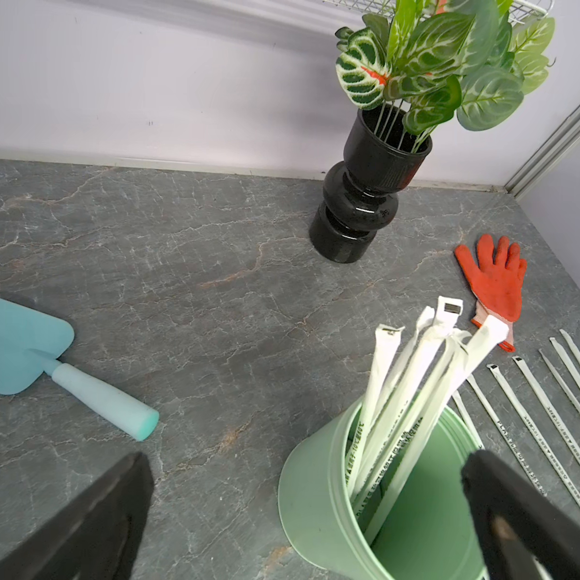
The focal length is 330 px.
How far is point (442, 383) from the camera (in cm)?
21.0
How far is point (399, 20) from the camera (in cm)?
24.2
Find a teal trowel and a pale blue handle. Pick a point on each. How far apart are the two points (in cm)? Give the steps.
Teal trowel: at (12, 341), depth ≈ 30.1 cm
Pale blue handle: at (106, 399), depth ≈ 28.2 cm
Difference in the image plane ≈ 10.7 cm
Depth difference = 30.1 - 28.2 = 1.9 cm
Total distance = √(difference in the image plane² + depth difference²) = √(10.7² + 1.9²) = 10.9 cm
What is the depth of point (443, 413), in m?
0.227
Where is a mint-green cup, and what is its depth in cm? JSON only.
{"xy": [425, 546], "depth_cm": 22.7}
